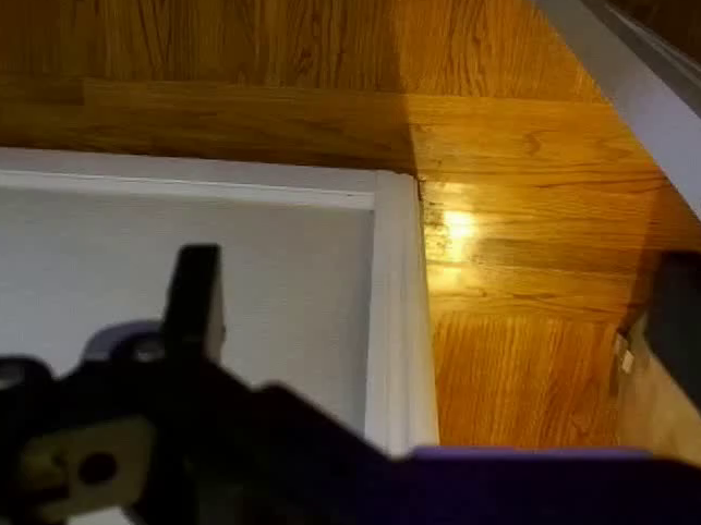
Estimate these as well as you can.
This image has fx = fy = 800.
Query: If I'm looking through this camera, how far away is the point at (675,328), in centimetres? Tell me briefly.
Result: About 16 centimeters from the camera.
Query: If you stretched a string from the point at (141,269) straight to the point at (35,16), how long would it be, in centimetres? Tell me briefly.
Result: Approximately 54 centimeters.
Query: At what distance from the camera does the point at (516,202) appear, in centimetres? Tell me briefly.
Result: It's roughly 143 centimeters from the lens.
